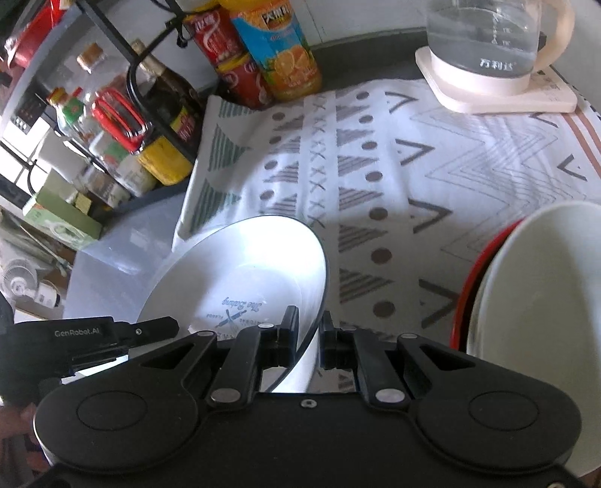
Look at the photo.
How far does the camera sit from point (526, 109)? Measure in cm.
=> Close to 23.4 centimeters.
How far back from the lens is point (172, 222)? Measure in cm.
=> It's 36.9 centimeters away.
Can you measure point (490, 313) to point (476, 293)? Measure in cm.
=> Estimated: 2.6 centimeters.
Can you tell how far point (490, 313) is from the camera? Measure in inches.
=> Point (490, 313) sits about 4.3 inches away.
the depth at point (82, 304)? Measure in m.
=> That's 0.392 meters.
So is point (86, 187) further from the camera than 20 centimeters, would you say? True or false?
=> True
